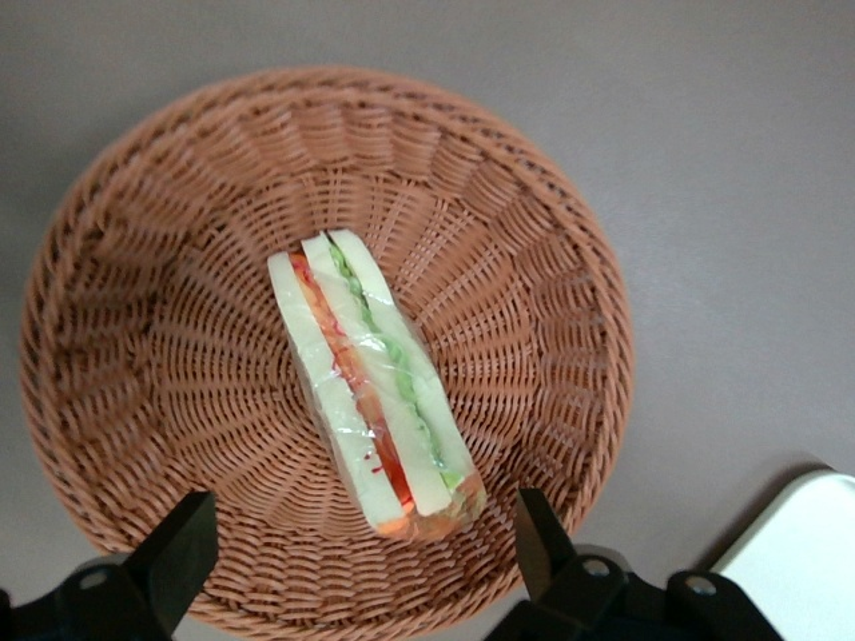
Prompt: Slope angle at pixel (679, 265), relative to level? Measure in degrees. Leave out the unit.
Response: 0

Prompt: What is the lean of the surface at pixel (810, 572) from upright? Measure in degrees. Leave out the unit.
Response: 86

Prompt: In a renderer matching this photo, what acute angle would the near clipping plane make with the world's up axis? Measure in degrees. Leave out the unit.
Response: 77

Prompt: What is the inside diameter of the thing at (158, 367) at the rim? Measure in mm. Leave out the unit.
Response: 271

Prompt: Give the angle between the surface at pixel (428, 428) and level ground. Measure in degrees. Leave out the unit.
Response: 53

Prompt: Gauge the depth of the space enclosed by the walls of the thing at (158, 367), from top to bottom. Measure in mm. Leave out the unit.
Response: 41

